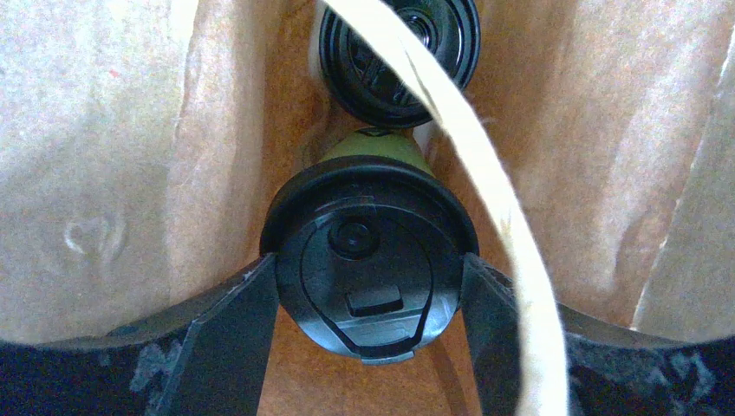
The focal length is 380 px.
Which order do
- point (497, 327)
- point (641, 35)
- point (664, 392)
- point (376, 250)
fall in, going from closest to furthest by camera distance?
point (664, 392) → point (497, 327) → point (376, 250) → point (641, 35)

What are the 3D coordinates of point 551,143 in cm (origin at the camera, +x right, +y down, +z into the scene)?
(11.0, -4.2, 22.8)

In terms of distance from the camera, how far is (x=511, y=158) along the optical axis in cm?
23.6

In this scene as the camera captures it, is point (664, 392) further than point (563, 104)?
No

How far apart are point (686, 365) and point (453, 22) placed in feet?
0.64

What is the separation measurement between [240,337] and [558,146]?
0.21 m

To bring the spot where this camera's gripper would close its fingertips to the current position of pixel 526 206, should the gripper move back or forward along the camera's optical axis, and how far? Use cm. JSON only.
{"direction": "forward", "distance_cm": 8.9}

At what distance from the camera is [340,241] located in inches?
5.17

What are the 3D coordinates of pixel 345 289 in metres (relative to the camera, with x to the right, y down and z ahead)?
(-0.010, 0.029, 0.140)

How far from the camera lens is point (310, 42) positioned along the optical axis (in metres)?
0.22

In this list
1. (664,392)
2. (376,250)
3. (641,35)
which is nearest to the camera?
(664,392)

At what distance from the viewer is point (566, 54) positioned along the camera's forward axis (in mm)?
211

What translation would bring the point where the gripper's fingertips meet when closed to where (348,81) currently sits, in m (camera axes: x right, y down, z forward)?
(-0.011, -0.088, 0.050)

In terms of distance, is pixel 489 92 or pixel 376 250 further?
pixel 489 92

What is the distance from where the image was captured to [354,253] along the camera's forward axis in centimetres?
13.4

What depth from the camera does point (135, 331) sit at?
7.1cm

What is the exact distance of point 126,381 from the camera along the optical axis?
0.05m

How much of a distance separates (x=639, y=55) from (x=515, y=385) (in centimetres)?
20.8

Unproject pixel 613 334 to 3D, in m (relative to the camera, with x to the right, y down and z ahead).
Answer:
(0.043, 0.022, 0.065)

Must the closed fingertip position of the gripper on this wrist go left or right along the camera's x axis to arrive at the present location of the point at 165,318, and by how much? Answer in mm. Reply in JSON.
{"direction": "left", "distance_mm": 44}

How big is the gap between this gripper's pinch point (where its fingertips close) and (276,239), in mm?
37

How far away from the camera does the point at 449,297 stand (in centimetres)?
14.1

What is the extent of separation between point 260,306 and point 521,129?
190mm

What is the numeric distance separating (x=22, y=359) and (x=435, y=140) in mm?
220

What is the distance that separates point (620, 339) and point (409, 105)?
6.63 inches

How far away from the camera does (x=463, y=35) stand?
19.9cm

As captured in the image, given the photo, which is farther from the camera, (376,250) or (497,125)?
(497,125)
